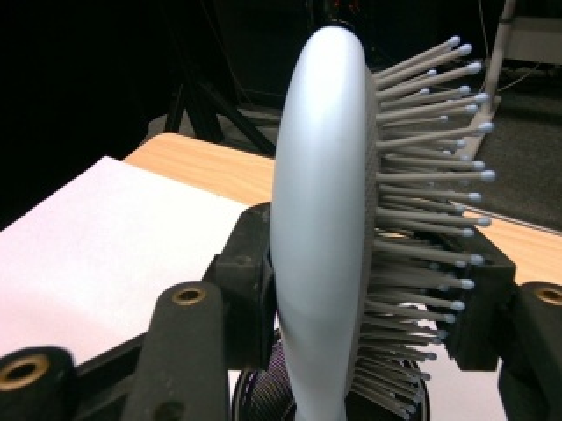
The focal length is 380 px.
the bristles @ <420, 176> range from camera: 8.2 centimeters
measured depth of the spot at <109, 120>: 131.8 centimeters
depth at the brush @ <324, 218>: 6.6 centimeters
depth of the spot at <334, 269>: 6.8 centimeters
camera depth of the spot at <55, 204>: 47.6 centimeters
